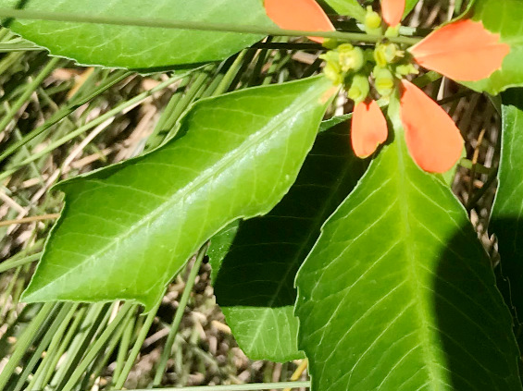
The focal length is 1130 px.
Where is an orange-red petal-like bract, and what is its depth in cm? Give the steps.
Pixel: (429, 131)
Edges: (404, 80), (449, 169)
Apparent size = √((449 - 404)² + (169 - 80)²) = 100 px
Real size ≈ 1.7 cm
Depth = focal length × real size / apparent size = 1130 × 1.7 / 100 = 19.2 cm
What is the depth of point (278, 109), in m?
0.200
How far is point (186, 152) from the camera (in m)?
0.192
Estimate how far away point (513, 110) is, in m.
0.206
